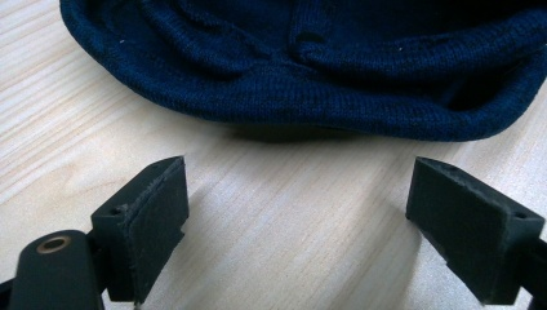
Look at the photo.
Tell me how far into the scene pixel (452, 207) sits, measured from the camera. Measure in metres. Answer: 0.075 metres.
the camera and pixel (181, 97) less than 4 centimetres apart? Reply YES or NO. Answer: NO.
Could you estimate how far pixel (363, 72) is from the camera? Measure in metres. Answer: 0.094 metres.
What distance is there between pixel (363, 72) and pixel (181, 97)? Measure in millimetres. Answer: 61 millimetres.
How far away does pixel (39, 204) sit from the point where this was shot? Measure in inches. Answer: 4.3 inches.
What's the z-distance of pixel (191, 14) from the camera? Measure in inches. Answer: 4.9 inches.
